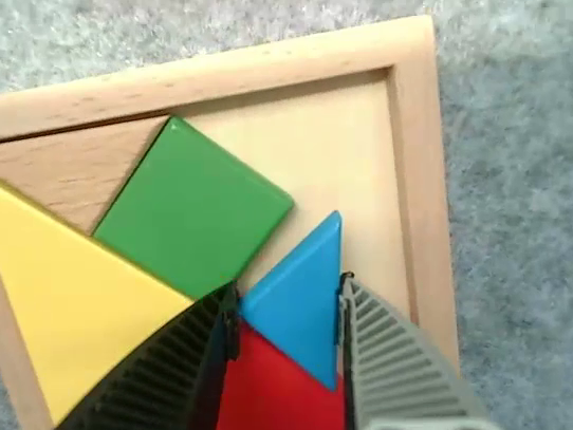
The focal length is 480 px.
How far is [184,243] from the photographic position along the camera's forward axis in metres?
0.117

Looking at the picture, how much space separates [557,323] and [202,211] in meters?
0.106

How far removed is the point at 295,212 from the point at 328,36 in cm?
4.3

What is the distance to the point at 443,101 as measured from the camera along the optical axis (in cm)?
12.2

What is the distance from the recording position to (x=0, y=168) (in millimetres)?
110

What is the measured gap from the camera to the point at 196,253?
0.385ft

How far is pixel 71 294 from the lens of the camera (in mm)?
118

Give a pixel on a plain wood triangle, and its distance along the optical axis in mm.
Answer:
[70, 169], 110 mm

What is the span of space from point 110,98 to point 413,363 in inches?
3.38

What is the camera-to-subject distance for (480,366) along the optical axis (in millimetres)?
142

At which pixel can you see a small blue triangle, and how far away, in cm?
(302, 259), 11.3 cm

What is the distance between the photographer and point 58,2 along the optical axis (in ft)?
0.364

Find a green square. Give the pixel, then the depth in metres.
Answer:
(191, 211), 0.115 metres

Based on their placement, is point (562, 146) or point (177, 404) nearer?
point (177, 404)

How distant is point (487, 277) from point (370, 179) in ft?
0.148

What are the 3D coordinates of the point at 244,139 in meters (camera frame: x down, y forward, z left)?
(-0.019, 0.119, 0.010)

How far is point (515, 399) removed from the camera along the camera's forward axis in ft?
0.475

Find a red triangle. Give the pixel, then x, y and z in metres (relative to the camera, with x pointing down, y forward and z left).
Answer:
(271, 407), at (0.053, 0.130, 0.004)

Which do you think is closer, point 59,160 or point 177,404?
point 177,404

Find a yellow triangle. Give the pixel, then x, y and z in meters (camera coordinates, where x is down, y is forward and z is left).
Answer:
(59, 301), at (0.022, 0.118, 0.057)

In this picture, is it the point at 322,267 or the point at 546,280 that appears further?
the point at 546,280

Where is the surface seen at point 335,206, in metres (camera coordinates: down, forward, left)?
(-0.002, 0.125, -0.013)

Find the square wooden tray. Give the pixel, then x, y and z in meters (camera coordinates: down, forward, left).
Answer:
(413, 164), at (-0.012, 0.117, -0.031)
